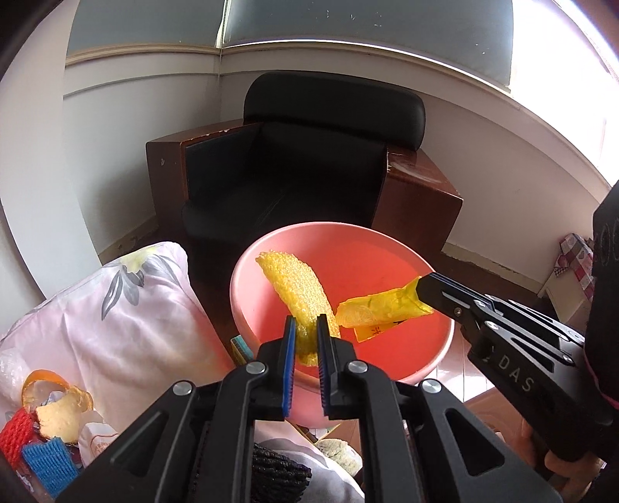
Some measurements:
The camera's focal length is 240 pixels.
Input: Quick one: depth of pixel <281, 126>? Report lengths in cm. Roughly is fine. Number only.
Output: 90
Input: What distance is there between pixel <138, 180> and pixel <387, 151>? Report lengths in cm. Roughly is fine. Number only.
Output: 110
Input: Need the farther of pixel <231, 235> and pixel <469, 245> from the camera.
Output: pixel <469, 245>
Input: If you measured from the camera, would pixel <138, 180> or pixel <400, 114> be closer?
Output: pixel <400, 114>
Input: Could you estimate how far pixel <213, 286> is from the camera? Report lengths in cm. Roughly is fine. Number only.
Output: 82
Input: Tell me the distance from the camera to pixel <387, 151>. Report lengths in cm. Roughly is fine. Number only.
Output: 66
